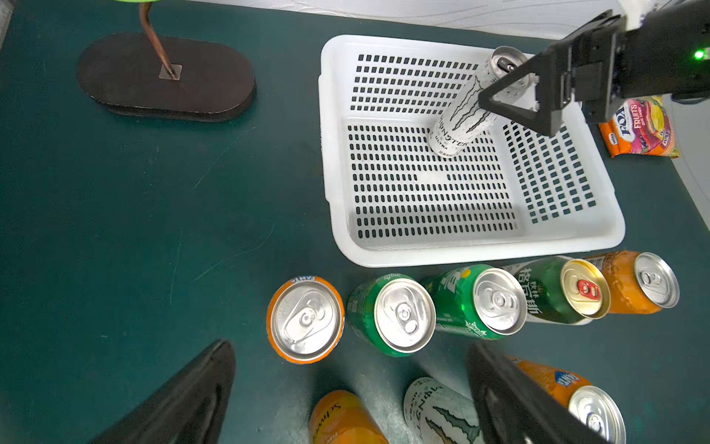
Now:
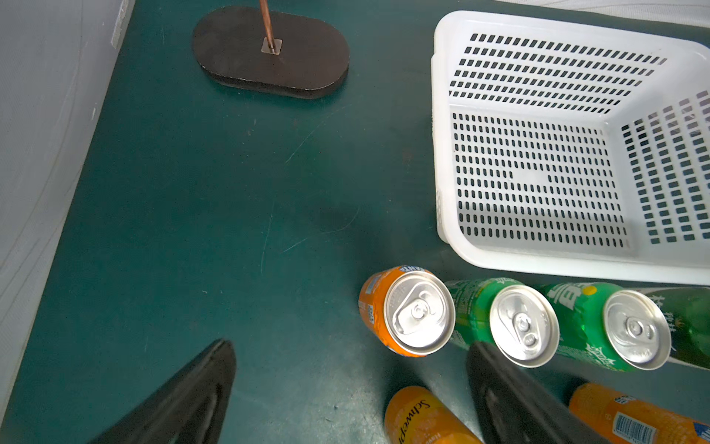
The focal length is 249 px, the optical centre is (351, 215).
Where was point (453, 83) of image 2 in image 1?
[354, 99]
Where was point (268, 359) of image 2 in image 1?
hidden
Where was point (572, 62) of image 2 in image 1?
[450, 75]
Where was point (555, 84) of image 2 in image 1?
[441, 95]
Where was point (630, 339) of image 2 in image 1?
[495, 310]
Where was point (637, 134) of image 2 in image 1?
[513, 132]
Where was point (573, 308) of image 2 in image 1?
[455, 291]
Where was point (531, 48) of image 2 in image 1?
[414, 65]
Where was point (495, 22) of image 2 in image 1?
[377, 44]
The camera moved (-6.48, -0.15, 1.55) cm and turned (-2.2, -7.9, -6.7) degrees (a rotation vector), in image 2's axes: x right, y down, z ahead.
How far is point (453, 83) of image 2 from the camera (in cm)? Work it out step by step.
Match in image 1: (354, 99)
Lens distortion: small, but non-square pixels can throw off triangulation
Depth by eye ≈ 33.8 cm
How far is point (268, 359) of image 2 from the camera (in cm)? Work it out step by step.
Match in image 1: hidden, so can't triangulate
Depth by eye ≈ 26.7 cm
